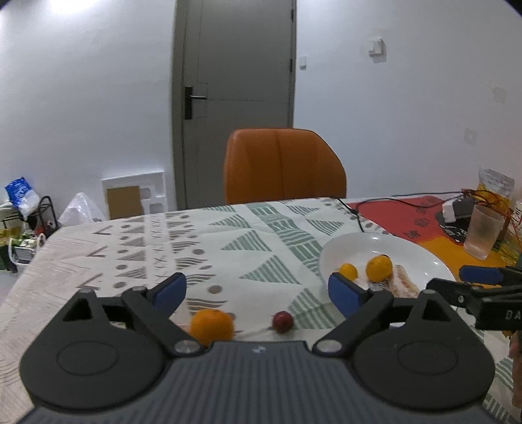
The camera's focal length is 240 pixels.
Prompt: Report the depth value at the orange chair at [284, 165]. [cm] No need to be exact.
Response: 84 centimeters.

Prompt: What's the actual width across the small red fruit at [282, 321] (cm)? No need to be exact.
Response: 2 centimeters.

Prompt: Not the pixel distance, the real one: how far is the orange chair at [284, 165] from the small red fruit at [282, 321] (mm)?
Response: 680 millimeters.

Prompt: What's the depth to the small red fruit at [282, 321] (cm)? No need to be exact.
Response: 23 centimeters.

